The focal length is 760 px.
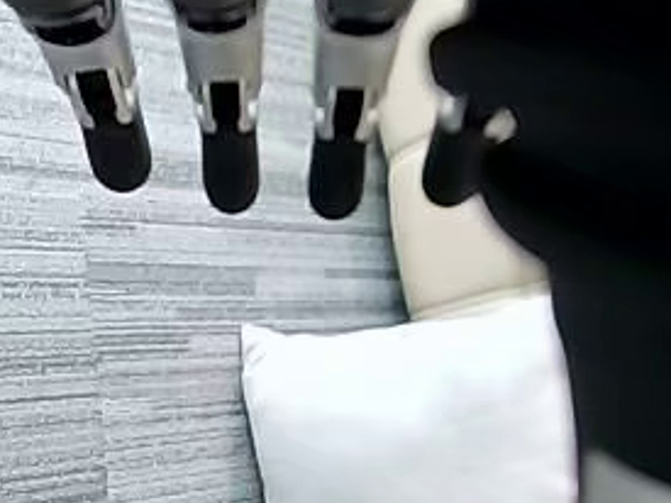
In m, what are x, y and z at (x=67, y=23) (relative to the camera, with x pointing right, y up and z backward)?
(-0.043, 0.036, -0.126)

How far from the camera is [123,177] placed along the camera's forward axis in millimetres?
192

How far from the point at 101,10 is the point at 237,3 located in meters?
0.027

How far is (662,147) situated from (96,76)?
126mm

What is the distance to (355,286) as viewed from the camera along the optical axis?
0.940 metres

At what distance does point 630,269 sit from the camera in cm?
5.0

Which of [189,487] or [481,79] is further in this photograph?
[189,487]

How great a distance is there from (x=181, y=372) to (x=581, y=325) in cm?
74.2

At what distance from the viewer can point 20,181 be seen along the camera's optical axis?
713 mm

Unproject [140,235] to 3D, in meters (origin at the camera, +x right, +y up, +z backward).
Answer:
(-0.196, 0.015, -0.774)

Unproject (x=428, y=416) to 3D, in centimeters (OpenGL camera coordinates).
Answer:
(8.2, -14.6, -66.5)

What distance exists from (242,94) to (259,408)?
25.75 inches

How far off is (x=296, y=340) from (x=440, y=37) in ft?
2.503

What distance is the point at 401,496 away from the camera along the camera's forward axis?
2.184ft

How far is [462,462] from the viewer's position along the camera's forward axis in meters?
0.640

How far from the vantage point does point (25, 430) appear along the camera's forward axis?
0.661 meters

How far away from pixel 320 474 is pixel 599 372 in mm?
702

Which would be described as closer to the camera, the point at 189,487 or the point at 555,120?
the point at 555,120

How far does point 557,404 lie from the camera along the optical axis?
24.43 inches

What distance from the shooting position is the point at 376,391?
705 mm

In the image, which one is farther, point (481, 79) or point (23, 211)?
point (23, 211)
